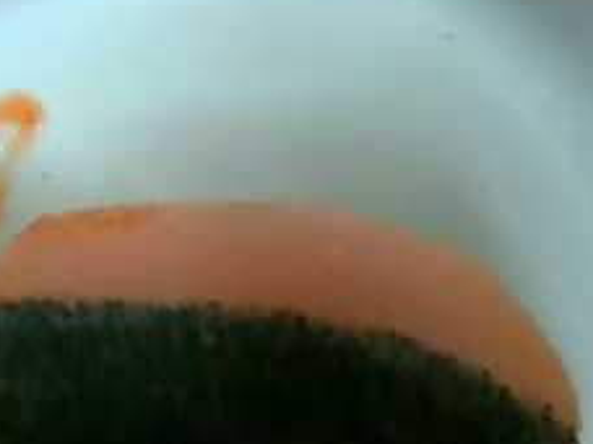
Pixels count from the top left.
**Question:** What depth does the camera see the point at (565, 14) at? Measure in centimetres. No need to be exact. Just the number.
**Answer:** 13

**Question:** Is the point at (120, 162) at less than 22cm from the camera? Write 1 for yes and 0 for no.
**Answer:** 1

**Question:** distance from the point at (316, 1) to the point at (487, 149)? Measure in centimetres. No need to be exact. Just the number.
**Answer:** 4

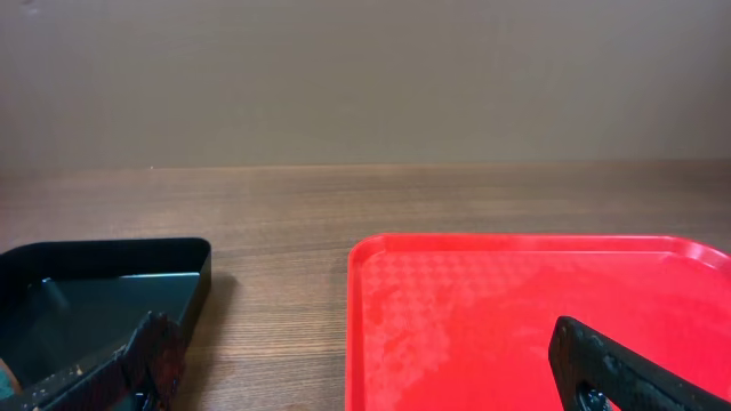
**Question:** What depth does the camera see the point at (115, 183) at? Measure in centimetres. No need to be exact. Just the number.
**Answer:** 54

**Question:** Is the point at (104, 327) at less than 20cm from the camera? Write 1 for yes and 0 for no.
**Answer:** 0

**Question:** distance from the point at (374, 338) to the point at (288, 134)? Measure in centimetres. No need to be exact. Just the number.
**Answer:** 38

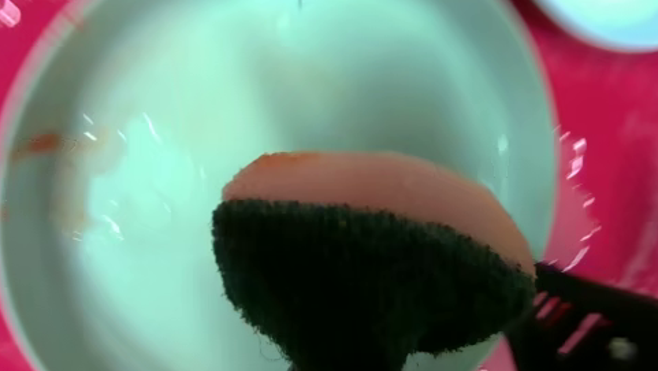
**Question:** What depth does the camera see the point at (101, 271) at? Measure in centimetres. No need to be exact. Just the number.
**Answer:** 14

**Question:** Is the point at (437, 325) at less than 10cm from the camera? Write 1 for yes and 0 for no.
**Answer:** 1

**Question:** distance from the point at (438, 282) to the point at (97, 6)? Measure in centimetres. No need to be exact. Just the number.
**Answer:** 12

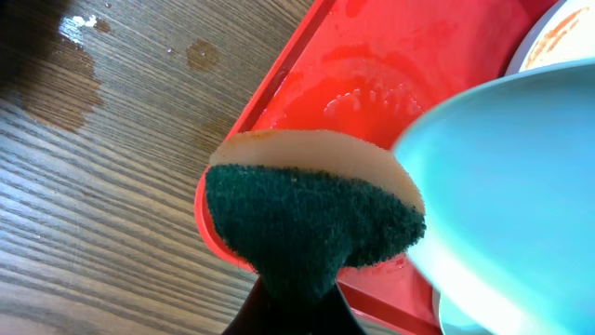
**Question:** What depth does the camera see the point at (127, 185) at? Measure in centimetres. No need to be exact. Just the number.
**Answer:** 19

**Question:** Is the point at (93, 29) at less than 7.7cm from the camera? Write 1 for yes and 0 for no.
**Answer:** 0

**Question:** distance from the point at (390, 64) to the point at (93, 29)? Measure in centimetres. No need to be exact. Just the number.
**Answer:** 19

